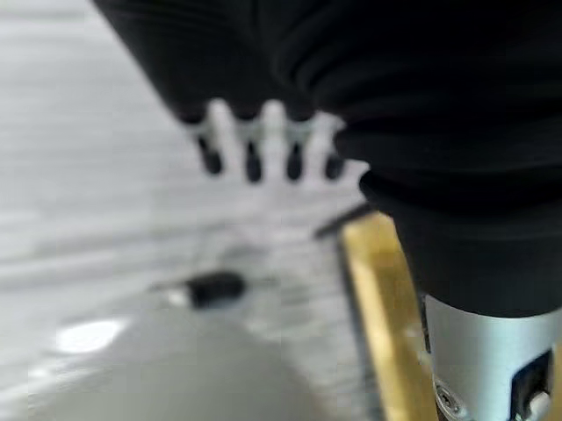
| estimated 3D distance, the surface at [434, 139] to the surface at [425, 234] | 3.1 centimetres |
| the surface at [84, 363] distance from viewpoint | 17.7 centimetres |
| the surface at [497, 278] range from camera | 8.3 centimetres |
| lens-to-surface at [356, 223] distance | 51.4 centimetres |
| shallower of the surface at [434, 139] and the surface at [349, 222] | the surface at [434, 139] |
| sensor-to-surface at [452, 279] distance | 9.2 centimetres |
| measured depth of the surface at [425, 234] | 8.3 centimetres |
